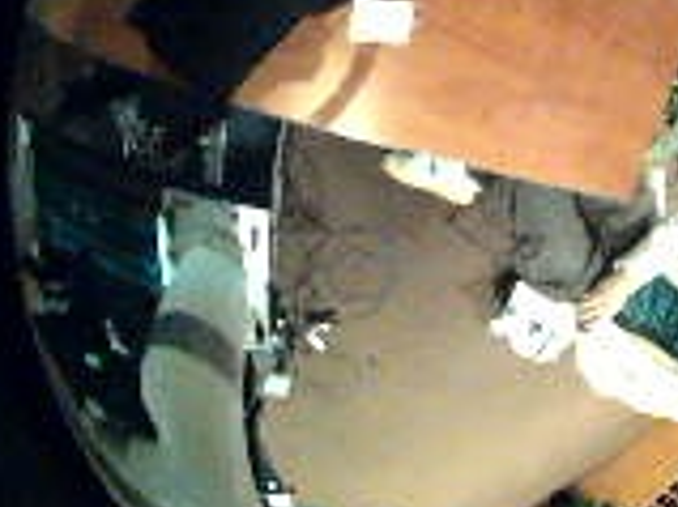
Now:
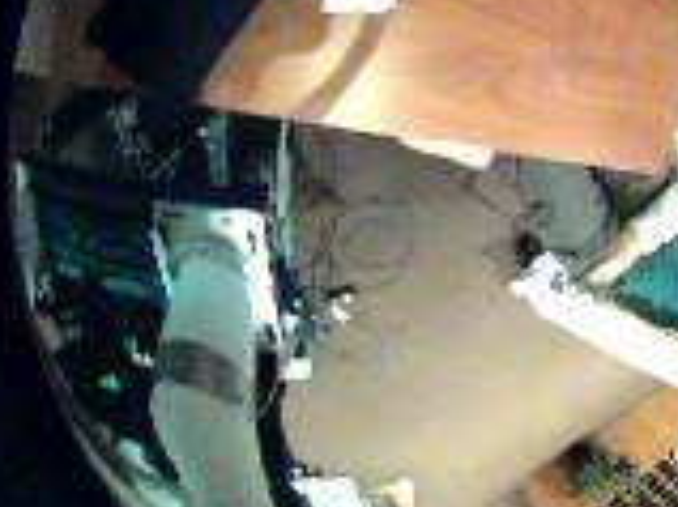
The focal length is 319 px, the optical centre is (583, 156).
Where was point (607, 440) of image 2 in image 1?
[592, 489]
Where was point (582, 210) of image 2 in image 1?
[565, 246]
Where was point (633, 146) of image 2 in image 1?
[605, 172]
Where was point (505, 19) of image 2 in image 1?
[497, 57]
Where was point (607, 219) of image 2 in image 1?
[590, 257]
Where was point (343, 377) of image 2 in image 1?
[316, 408]
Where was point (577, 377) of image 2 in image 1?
[559, 422]
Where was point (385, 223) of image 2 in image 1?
[368, 253]
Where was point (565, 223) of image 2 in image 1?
[547, 258]
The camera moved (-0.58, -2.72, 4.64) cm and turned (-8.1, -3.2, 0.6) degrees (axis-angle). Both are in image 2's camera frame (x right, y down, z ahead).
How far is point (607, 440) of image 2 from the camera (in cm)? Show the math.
Same point in image 1: (592, 489)
Lens distortion: too large to triangulate
Depth ≈ 334.3 cm
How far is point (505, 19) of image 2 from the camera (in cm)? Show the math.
Same point in image 1: (497, 57)
Lens distortion: too large to triangulate
Depth ≈ 25.3 cm
